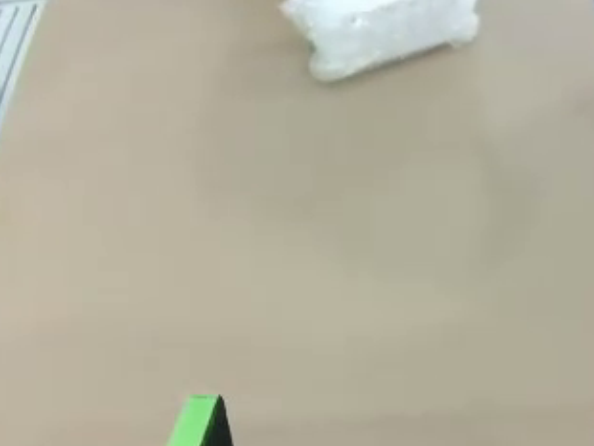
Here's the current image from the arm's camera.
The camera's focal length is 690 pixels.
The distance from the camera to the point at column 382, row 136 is 59 cm.
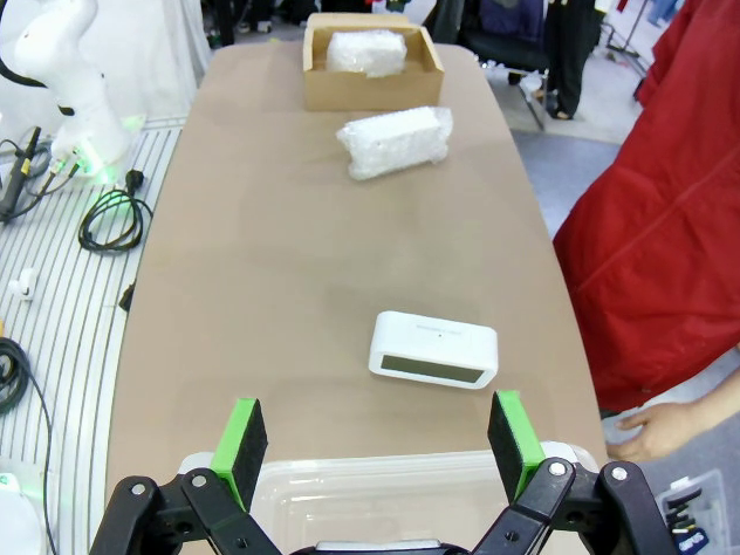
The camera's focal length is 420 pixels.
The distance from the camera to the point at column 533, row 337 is 52 cm.
